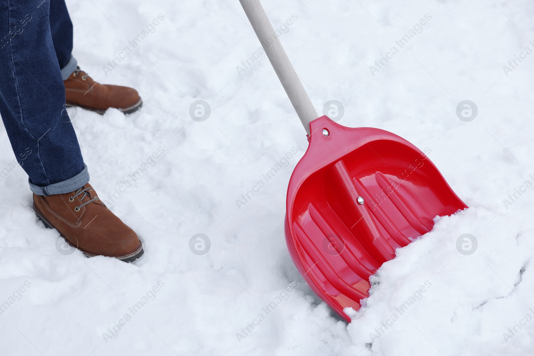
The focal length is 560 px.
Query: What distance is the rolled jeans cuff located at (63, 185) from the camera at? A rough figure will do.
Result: 125 centimetres
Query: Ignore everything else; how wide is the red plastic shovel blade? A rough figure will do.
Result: 37 centimetres
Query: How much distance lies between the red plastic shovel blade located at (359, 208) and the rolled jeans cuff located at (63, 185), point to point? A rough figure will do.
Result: 65 centimetres
